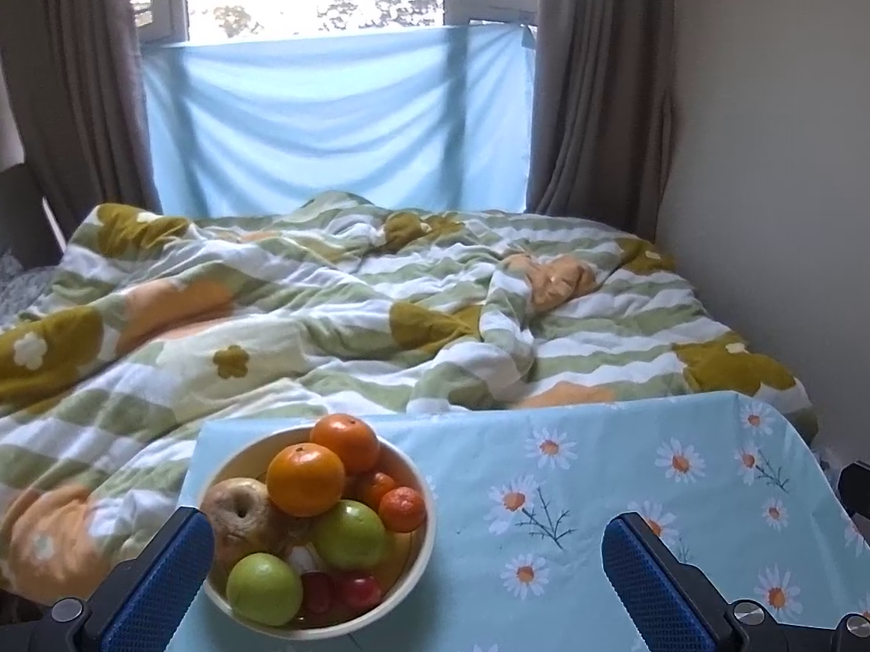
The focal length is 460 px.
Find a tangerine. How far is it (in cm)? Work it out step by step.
Position in the image: (307, 478)
Endpoints: (267, 489), (344, 470)
Size in the image = √((344 - 267)² + (489 - 470)²) = 79 px
Actual size ≈ 5.7 cm
Depth = focal length · actual size / size in the image = 460 · 5.7 / 79 = 33.2 cm
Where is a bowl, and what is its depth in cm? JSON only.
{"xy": [253, 461], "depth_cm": 39.8}
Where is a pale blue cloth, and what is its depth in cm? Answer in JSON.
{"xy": [515, 607], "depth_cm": 32.1}
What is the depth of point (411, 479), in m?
0.378
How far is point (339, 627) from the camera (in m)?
0.275
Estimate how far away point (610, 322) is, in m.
0.930
